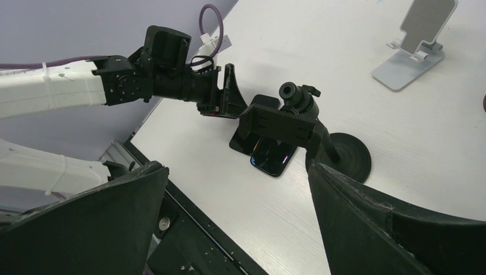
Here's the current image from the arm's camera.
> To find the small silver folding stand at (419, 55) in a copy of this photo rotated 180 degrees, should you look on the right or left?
Left.
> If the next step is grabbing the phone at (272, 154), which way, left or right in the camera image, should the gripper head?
Right.
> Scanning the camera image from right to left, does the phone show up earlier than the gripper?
Yes.
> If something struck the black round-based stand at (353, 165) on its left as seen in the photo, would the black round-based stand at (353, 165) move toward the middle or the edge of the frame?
The edge.
